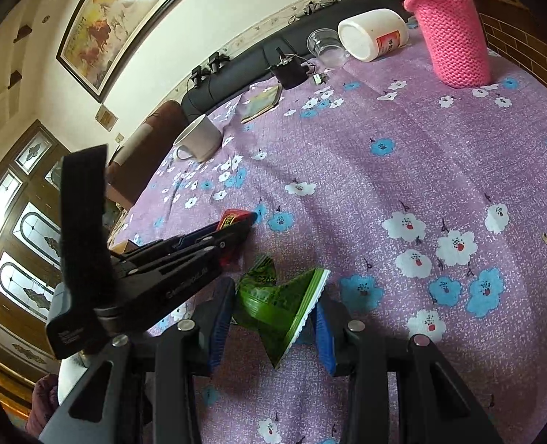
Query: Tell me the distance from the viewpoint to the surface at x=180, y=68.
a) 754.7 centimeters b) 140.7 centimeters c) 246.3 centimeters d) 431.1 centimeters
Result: b)
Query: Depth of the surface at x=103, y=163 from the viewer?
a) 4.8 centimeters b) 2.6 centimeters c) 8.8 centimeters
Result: c)
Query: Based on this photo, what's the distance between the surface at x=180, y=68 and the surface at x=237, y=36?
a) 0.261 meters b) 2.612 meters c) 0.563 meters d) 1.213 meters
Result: c)
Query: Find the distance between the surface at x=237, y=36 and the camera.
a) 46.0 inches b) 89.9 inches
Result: a)
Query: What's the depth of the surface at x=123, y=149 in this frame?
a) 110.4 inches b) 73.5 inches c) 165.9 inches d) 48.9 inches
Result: d)
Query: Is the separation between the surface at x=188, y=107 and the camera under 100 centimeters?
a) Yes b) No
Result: b)
